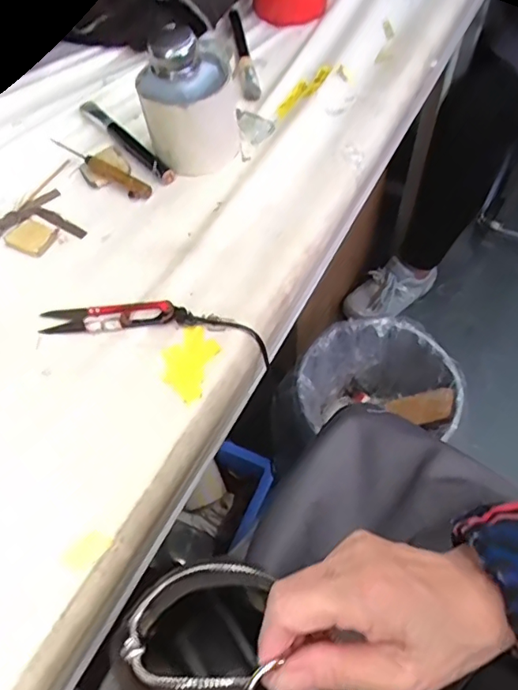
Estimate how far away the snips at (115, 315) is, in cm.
39.6
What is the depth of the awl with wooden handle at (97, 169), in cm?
48.1
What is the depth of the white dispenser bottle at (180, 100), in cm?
44.9
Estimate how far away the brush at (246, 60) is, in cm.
54.7
